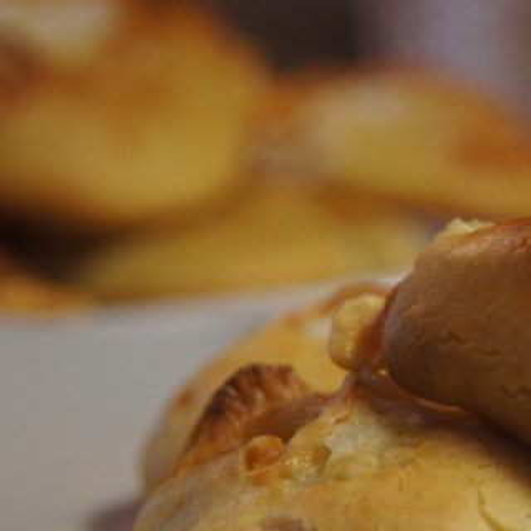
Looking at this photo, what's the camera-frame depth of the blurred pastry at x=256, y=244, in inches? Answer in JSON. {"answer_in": 21.8}
